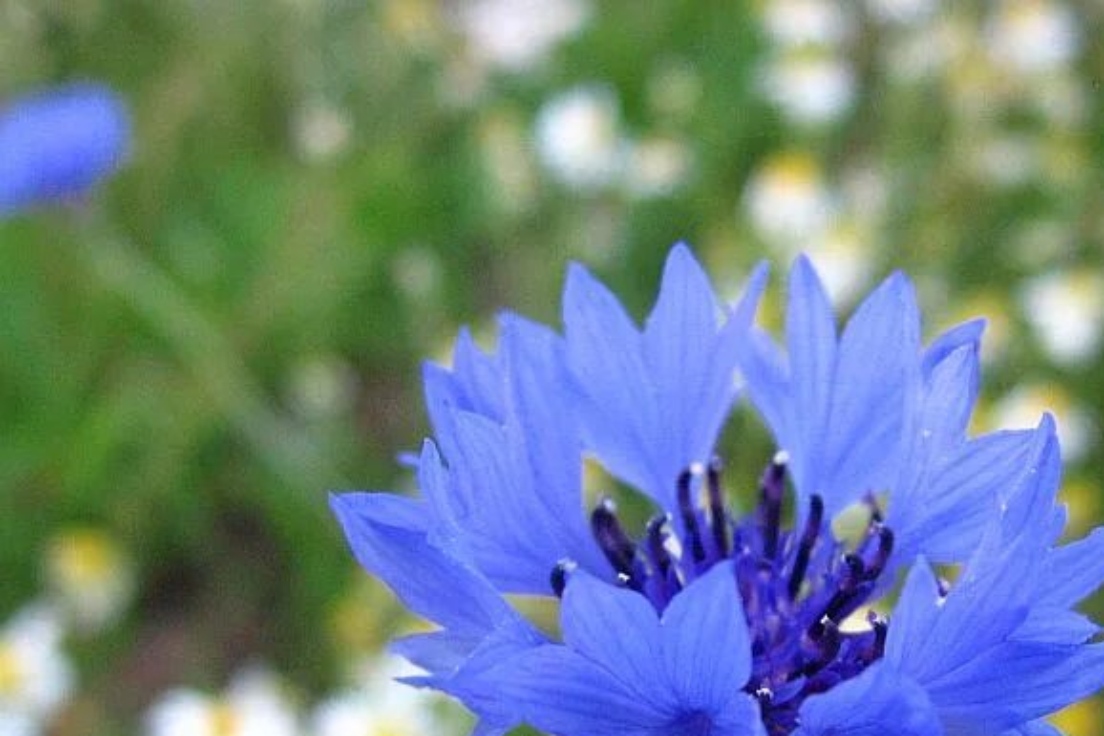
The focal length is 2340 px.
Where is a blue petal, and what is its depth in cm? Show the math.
Position in the image: (509, 461)
Edge pixels: (501, 318), (528, 591)
Apparent size = sqrt((528 - 501)**2 + (591 - 318)**2) = 274 px
Physical size ~ 1.5 cm
Distance = focal length * physical size / apparent size = 2340 * 1.5 / 274 = 12.8 cm
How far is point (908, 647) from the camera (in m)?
0.115
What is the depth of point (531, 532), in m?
0.125
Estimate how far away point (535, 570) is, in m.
0.128
